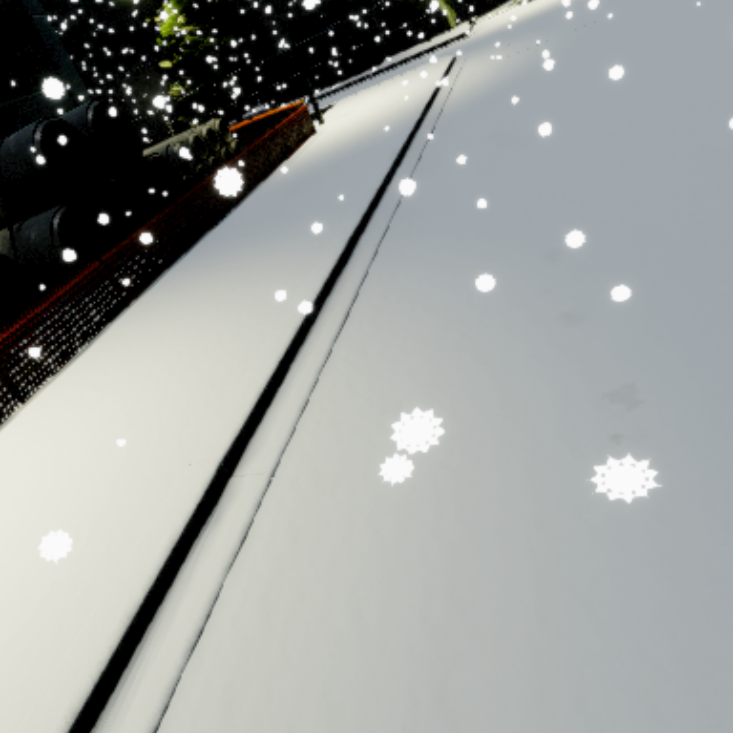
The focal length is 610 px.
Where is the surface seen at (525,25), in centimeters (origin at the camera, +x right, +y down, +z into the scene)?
(650, -1417, 2644)

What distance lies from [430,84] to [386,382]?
17075mm

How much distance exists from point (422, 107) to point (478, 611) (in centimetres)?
1582

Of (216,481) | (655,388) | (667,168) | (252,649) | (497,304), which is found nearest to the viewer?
(252,649)

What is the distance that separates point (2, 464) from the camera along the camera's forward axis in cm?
678

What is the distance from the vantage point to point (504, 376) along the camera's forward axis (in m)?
5.23

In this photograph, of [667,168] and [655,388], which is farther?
[667,168]

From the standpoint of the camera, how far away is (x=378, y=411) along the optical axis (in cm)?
543

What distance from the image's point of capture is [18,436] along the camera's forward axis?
7.37m

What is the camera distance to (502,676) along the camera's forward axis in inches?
120

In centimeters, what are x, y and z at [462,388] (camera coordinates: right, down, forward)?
(80, 19, 531)

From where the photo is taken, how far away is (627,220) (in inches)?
274

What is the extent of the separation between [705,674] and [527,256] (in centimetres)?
502

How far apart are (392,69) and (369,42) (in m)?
6.07

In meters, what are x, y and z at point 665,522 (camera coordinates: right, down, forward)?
(1.62, 0.86, 3.50)

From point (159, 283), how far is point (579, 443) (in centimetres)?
924

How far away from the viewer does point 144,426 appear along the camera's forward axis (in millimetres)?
6289

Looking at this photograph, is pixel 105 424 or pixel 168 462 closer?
pixel 168 462

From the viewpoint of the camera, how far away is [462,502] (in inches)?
162

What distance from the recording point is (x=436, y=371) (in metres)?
5.68

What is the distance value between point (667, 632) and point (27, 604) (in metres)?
4.23

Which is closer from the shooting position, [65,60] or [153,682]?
[153,682]

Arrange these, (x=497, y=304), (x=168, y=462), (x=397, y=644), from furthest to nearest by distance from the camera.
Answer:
(x=497, y=304) → (x=168, y=462) → (x=397, y=644)
